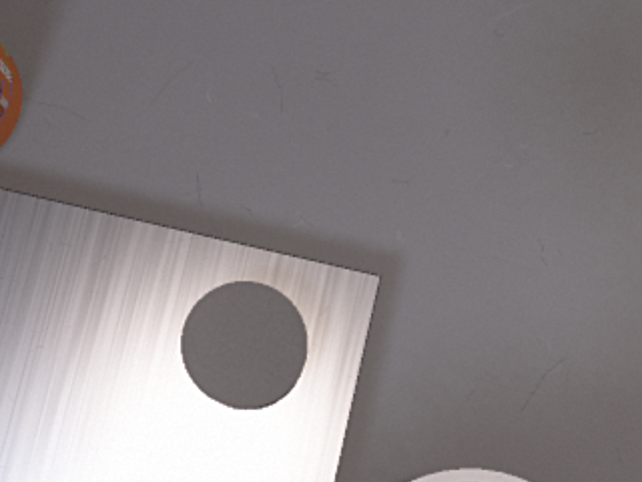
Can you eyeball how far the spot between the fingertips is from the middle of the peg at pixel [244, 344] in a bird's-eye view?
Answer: Around 5.1 centimetres.
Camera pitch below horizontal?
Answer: Around 79°.
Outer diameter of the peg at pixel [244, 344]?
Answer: Around 3.3 centimetres.
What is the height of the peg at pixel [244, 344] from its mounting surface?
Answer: Around 3.2 centimetres.
